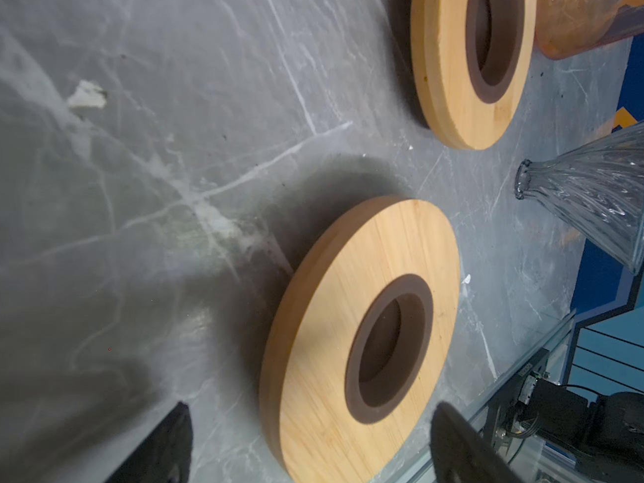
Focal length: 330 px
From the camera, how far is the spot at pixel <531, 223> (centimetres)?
roughly 33.8cm
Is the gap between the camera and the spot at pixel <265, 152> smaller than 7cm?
no
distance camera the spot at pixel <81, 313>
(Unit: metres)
roughly 0.084m
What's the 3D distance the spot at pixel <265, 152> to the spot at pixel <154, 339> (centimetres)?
roughly 6.4cm
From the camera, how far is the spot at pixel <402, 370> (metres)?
roughly 0.164m
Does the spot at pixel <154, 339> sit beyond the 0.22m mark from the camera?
no
